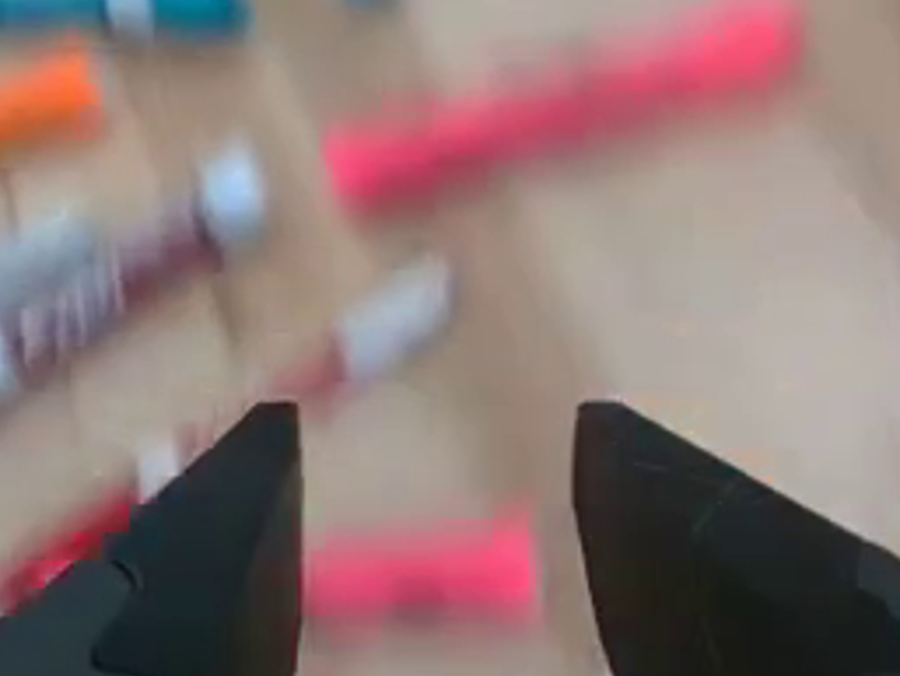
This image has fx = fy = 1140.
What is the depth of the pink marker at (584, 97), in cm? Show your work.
Actual size ~ 12.1 cm
Edges: (335, 182), (799, 24)
Apparent size = sqrt((799 - 335)**2 + (182 - 24)**2) = 490 px
Distance = focal length * actual size / apparent size = 1140 * 12.1 / 490 = 28.2 cm
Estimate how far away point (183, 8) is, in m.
0.328
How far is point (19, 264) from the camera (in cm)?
31.9
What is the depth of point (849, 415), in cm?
24.6
